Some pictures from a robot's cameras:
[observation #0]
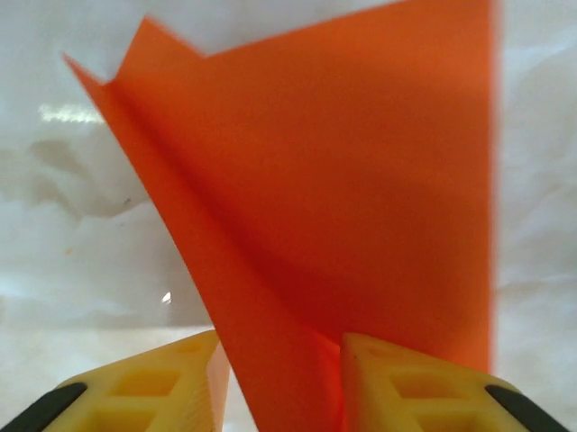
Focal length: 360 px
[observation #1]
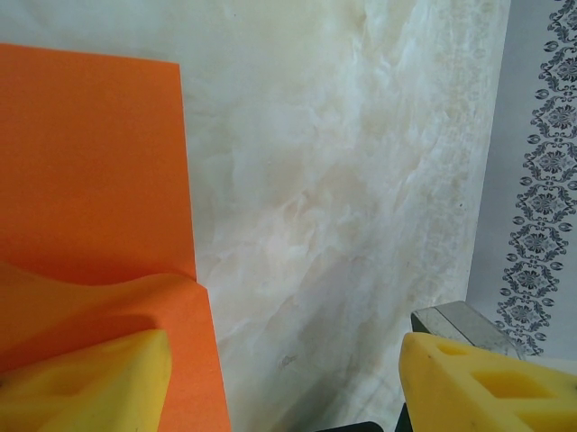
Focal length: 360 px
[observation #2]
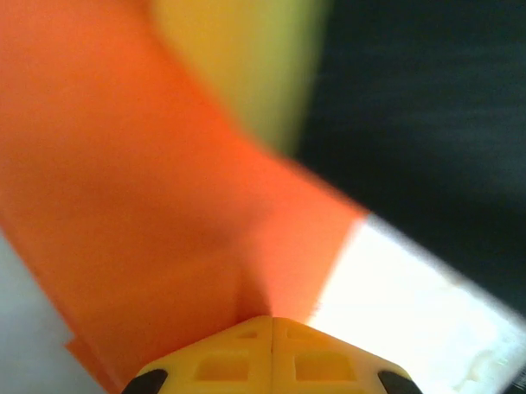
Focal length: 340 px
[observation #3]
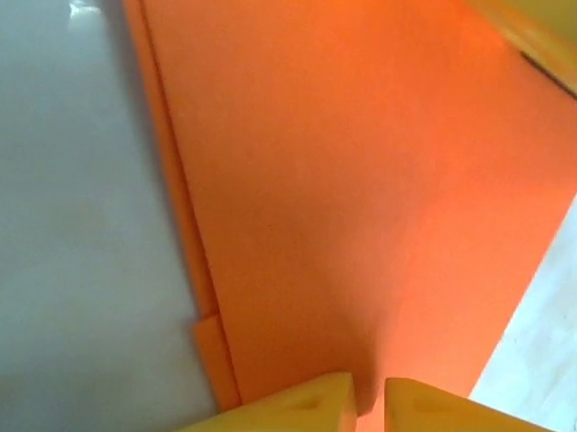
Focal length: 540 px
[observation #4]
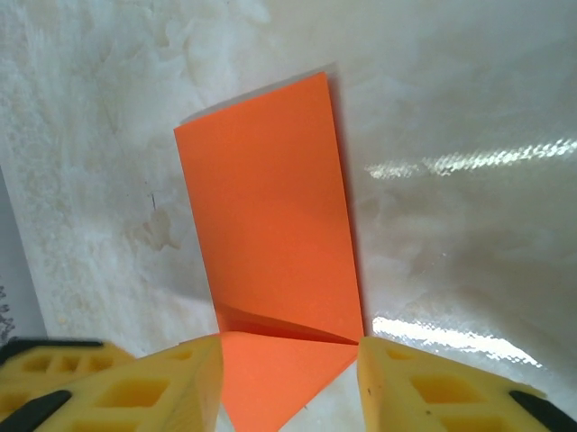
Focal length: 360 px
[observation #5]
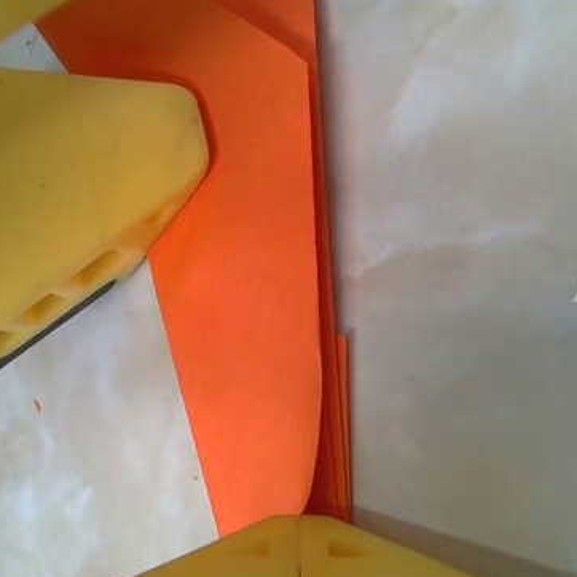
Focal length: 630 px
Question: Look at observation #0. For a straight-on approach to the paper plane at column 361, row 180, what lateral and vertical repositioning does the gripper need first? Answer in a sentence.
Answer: Move 19 mm to the right and 41 mm up to align with the paper plane at column 361, row 180.

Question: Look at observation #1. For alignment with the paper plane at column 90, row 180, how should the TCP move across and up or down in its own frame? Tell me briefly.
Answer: 41 mm to the left and 47 mm up, roughly.

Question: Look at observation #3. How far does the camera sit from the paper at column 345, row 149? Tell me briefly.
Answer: It's about 77 mm away.

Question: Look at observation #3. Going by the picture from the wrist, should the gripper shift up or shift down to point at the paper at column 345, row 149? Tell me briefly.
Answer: Nudge it up.

